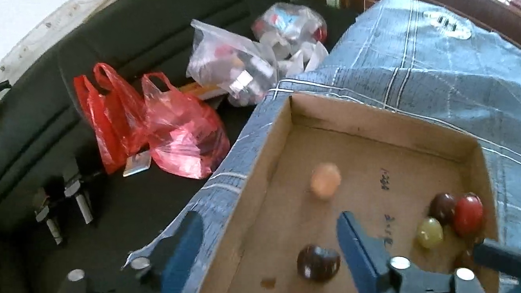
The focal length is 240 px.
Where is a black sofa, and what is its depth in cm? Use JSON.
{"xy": [135, 42], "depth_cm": 71.7}
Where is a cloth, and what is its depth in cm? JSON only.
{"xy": [449, 62], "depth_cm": 30.6}
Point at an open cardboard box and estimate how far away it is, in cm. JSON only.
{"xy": [382, 117], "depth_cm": 20.4}
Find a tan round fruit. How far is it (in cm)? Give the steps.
Location: (325, 181)
Edges: (319, 198), (331, 162)
Size in pixels = √((331 − 319)² + (198 − 162)²) = 38 px
Real size ≈ 3.0 cm
Depth = focal length × real size / size in pixels = 240 × 3.0 / 38 = 18.9 cm
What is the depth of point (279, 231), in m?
0.176
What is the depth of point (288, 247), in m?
0.168
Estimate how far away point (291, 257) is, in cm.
16.3
